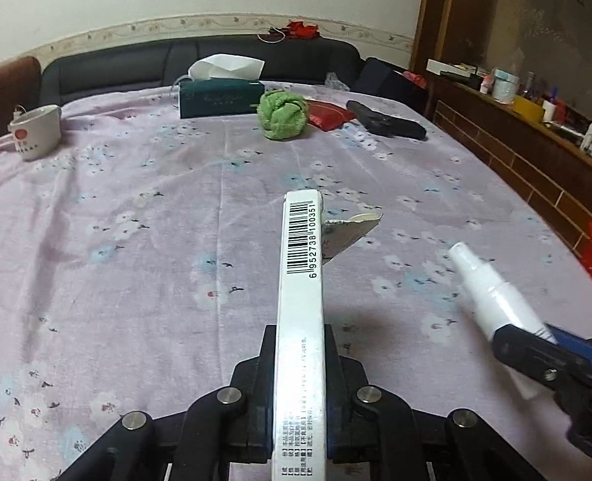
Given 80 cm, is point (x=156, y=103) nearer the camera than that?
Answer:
Yep
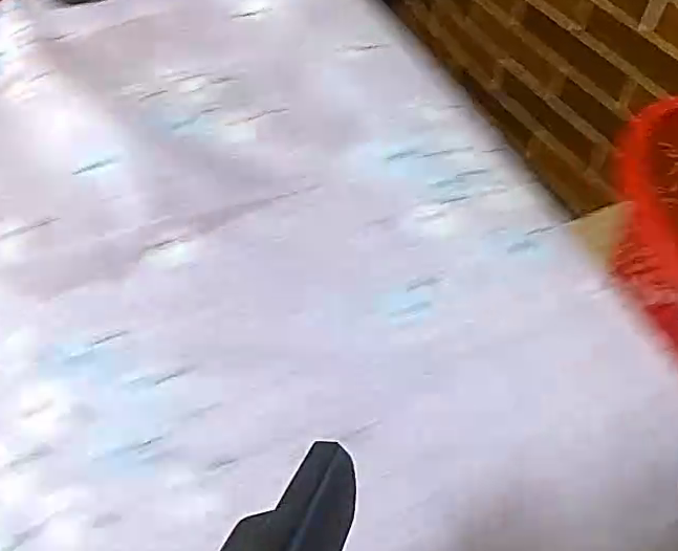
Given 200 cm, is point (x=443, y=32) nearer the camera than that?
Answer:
Yep
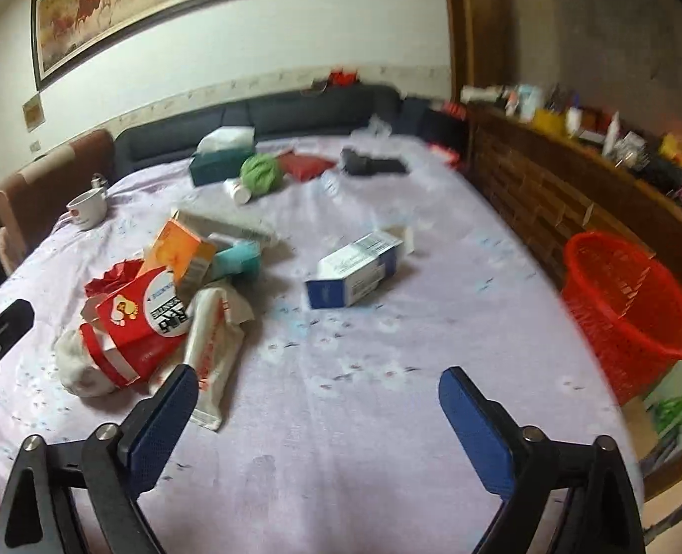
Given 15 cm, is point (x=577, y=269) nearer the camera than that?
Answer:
Nope
